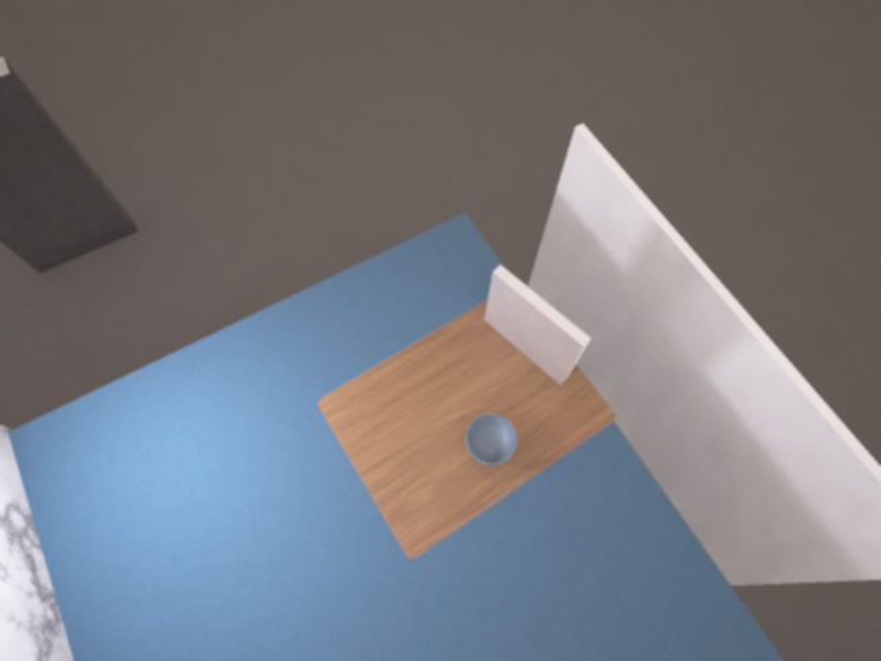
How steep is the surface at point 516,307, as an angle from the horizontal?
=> 90°
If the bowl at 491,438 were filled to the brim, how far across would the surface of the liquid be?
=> 0.09 m
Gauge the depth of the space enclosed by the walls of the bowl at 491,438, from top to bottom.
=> 0.04 m
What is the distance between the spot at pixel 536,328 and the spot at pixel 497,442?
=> 0.23 m
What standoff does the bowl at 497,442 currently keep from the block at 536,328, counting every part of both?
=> 0.14 m
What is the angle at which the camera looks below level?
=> 66°
